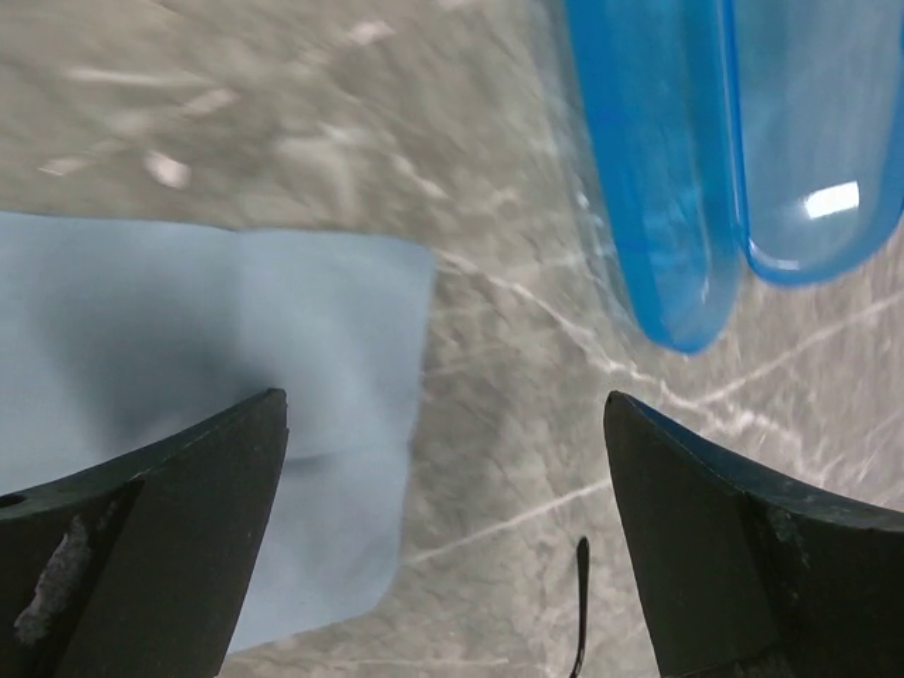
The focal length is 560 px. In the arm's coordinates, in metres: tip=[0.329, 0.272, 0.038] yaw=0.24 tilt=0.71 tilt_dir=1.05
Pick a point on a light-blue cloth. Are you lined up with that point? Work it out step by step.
Light-blue cloth: pixel (139, 328)
Where the gripper would land if lowered vertically: (403, 369)
Error right in the image ≈ -0.066 m
Error up in the image ≈ 0.028 m
Image right, in the arm's axes = (cos(yaw), sin(yaw)) = (cos(0.24), sin(0.24)) = (0.971, 0.238)
Image up, in the arm's axes = (-sin(yaw), cos(yaw)) = (-0.238, 0.971)
Move = error right · image right + error up · image up = -0.066 · (0.971, 0.238) + 0.028 · (-0.238, 0.971) = (-0.071, 0.011) m
Target = tip + move = (0.329, 0.272) + (-0.071, 0.011) = (0.258, 0.283) m
Length of the move = √((-0.071)² + 0.011²) = 0.072 m
Lined up (within 0.02 m)? 0.072 ≥ 0.02, so no
